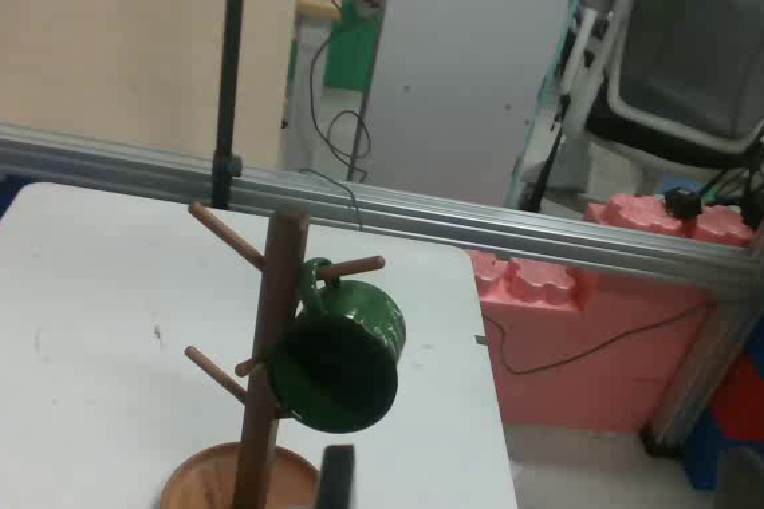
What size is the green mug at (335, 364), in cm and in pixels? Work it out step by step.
Real span ≈ 10.7 cm
Edge pixels: (310, 427), (368, 284)
Span in pixels = √((368 - 310)² + (427 - 284)²) = 154 px
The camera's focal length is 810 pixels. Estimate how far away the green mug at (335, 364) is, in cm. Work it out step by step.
Depth = focal length × real span / span in pixels = 810 × 10.7 / 154 = 56.3 cm
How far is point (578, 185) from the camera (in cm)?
226.0
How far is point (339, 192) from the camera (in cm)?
129.8
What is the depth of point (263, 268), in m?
0.529
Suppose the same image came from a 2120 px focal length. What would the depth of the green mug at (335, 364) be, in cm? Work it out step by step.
Depth = focal length × real span / span in pixels = 2120 × 10.7 / 154 = 147.3 cm
